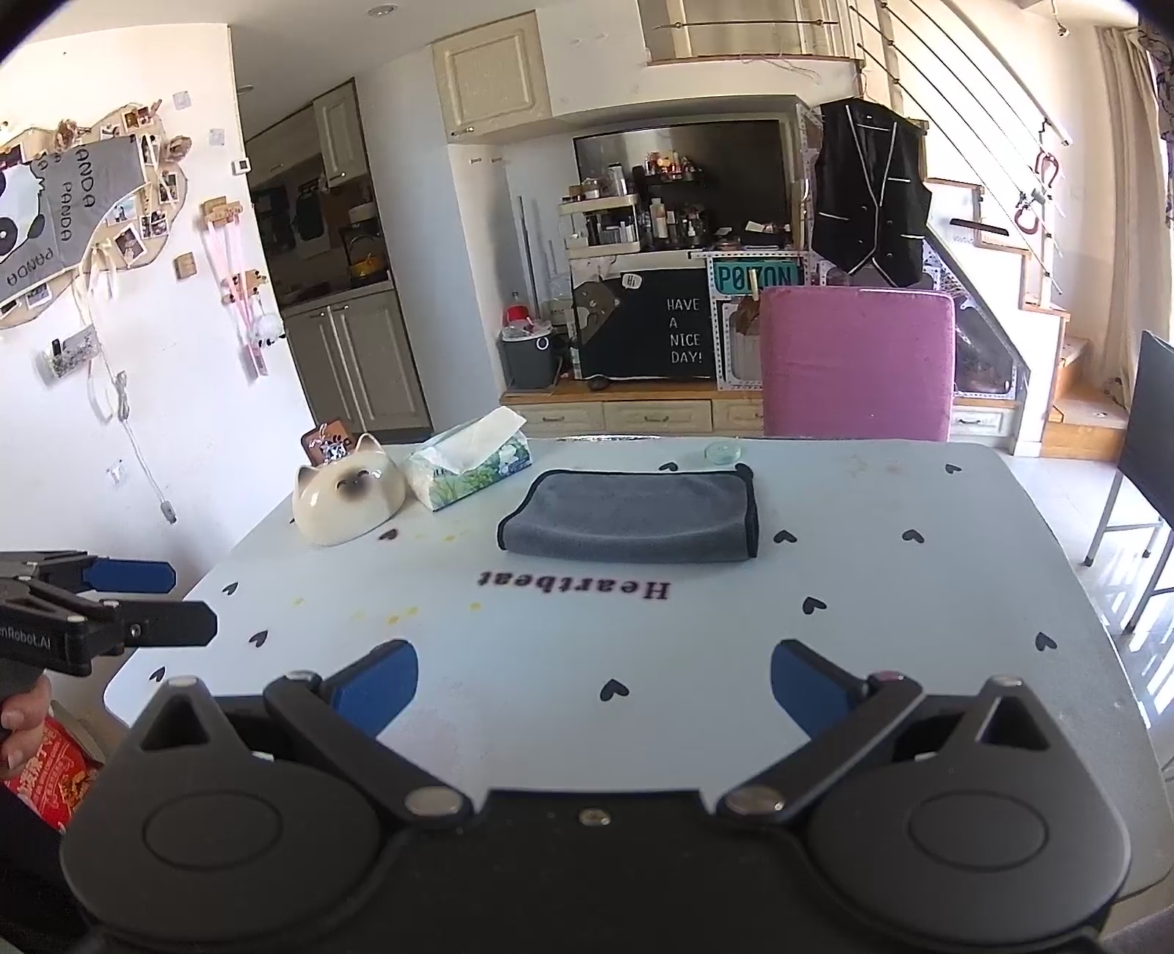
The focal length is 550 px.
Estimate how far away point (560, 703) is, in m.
0.459
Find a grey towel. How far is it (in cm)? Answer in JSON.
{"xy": [577, 514], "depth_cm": 68.9}
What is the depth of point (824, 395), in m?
1.850
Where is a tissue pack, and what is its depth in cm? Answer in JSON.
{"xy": [462, 461], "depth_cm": 76.1}
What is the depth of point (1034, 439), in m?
1.892
